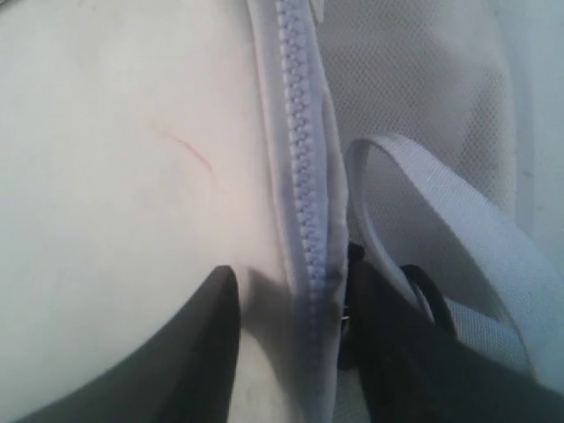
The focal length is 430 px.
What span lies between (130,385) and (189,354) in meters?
0.012

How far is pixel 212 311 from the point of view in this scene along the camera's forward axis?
9.2 centimetres

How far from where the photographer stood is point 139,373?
71 millimetres

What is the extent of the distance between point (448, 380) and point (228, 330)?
2.17 inches

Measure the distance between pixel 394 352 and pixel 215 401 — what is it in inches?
1.56

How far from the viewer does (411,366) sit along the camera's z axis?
0.070m

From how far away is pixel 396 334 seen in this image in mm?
81

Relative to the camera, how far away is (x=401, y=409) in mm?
72

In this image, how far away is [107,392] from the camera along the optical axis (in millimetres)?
66

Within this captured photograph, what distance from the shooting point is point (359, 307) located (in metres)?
0.103

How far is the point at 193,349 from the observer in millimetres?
79

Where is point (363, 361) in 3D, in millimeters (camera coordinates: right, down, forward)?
(20, 40, 103)

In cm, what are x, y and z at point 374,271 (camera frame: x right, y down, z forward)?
(2.3, 2.0, 10.9)

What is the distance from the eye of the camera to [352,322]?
0.368ft

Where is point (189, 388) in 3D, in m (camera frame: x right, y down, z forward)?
(-0.015, 0.032, 0.071)

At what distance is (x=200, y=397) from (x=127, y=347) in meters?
0.095
